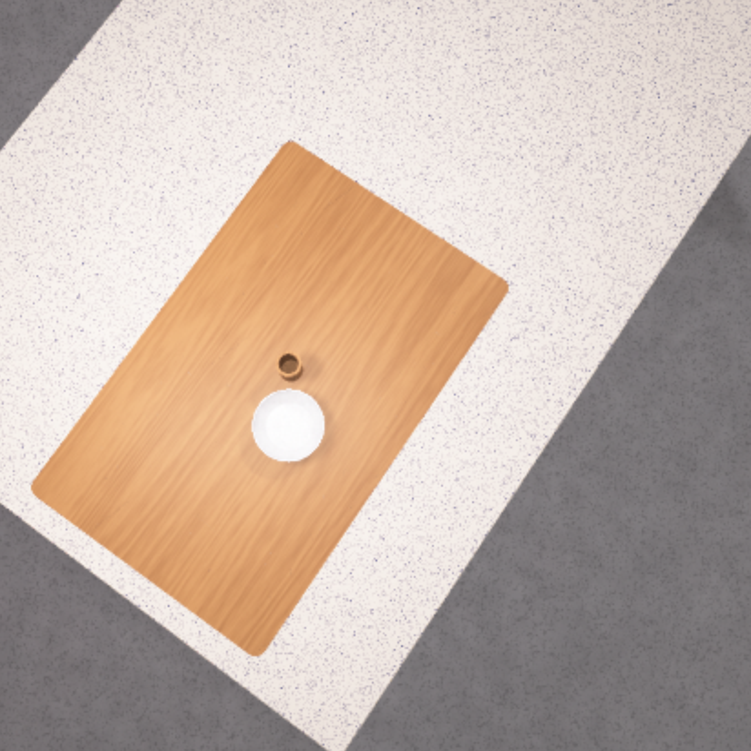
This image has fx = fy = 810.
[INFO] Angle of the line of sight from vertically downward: 8°
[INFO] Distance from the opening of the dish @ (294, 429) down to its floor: 1 inch
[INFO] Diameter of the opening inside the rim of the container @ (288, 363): 1 inch
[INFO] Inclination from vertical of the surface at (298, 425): 90°
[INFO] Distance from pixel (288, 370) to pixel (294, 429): 3 inches
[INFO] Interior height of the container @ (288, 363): 2 inches
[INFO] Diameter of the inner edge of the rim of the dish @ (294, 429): 4 inches
